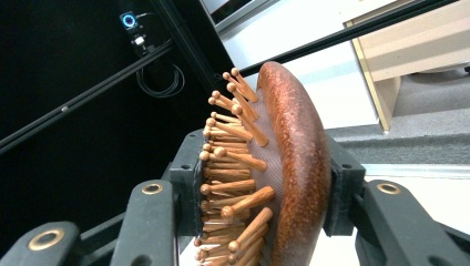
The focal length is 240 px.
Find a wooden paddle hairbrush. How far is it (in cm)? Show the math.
Location: (265, 156)
Opposite edges: (201, 161), (330, 169)
Size in the image = √((330 − 201)² + (169 − 161)²) = 129 px
Physical size ≈ 4.6 cm
Depth = focal length × physical size ÷ size in the image = 240 × 4.6 ÷ 129 = 8.6 cm
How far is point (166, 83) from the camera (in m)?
1.408
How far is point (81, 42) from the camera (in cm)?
110.7
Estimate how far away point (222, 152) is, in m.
0.090
